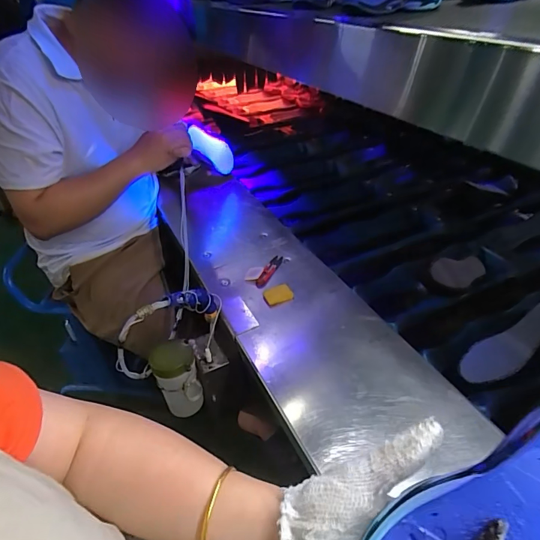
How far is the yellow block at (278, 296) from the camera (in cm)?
71.4
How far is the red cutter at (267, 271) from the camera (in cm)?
77.9
